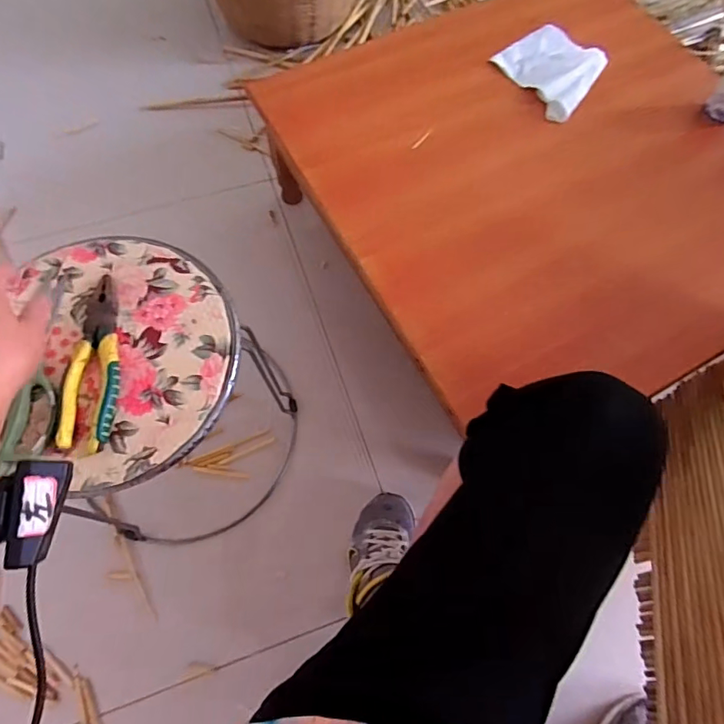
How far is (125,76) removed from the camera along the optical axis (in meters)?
1.07

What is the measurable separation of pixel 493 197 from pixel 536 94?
0.22 meters

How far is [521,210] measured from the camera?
0.67m

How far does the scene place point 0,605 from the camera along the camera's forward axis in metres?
0.70

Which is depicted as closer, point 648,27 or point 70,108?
point 648,27

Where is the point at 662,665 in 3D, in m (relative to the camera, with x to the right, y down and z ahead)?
(0.314, 0.317, 0.507)

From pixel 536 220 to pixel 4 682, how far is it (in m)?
0.96

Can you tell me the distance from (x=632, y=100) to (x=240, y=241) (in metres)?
0.70

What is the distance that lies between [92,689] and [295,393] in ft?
1.65

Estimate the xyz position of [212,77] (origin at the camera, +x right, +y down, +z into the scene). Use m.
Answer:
(-0.334, -0.636, 1.084)

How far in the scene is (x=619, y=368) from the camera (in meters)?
0.60

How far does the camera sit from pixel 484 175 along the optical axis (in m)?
0.68

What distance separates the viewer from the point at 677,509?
0.60m

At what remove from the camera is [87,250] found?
549 mm

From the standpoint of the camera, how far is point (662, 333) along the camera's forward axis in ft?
2.01

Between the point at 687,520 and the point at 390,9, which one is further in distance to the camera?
the point at 390,9

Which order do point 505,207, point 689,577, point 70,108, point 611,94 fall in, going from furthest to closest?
point 70,108
point 611,94
point 505,207
point 689,577

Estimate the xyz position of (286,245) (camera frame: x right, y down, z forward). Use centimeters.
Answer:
(-14.5, -22.3, 93.0)

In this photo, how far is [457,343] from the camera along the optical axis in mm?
599

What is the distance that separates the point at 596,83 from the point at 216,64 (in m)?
0.81

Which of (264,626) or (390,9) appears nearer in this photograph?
(264,626)

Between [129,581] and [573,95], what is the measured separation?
3.234 feet

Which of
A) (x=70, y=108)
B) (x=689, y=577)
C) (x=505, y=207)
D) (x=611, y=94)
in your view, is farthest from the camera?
(x=70, y=108)
